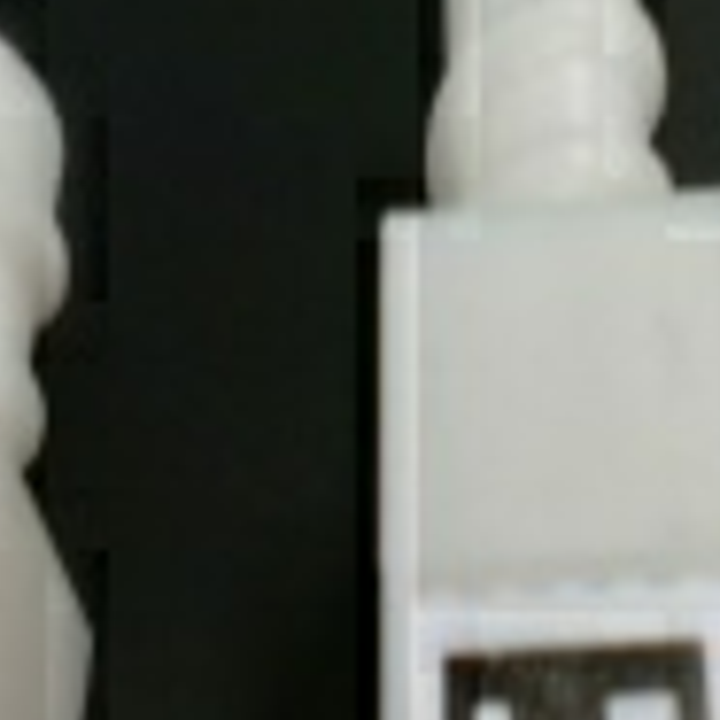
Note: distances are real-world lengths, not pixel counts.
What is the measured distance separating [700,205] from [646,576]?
0.063ft

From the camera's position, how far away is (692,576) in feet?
0.294

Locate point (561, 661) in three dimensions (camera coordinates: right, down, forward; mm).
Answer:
(15, 12, 89)

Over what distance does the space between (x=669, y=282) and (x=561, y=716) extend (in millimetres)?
22

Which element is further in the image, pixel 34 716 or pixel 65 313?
pixel 65 313

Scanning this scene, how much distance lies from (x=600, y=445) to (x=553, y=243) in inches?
0.42

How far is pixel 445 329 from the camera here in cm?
9.8

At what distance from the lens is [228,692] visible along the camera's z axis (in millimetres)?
124

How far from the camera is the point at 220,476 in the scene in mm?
130

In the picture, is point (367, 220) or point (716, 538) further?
point (367, 220)

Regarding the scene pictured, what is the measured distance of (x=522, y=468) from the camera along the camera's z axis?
0.094 meters

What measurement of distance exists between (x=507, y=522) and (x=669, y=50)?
58 mm

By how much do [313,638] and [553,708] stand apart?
1.60 inches

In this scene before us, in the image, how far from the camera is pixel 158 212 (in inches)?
5.45

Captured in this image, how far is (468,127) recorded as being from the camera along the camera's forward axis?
0.110 metres

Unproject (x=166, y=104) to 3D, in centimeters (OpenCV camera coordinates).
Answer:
(-2.2, -1.6, 14.2)

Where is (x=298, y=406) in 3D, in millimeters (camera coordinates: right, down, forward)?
(-6, 3, 131)

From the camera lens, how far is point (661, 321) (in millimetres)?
95

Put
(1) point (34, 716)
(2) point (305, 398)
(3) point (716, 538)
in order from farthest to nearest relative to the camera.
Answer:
(2) point (305, 398) → (1) point (34, 716) → (3) point (716, 538)

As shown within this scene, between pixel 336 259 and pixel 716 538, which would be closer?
pixel 716 538

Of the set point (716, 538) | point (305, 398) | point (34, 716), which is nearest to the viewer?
point (716, 538)

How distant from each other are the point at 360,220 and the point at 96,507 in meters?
0.032

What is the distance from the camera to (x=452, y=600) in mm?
91
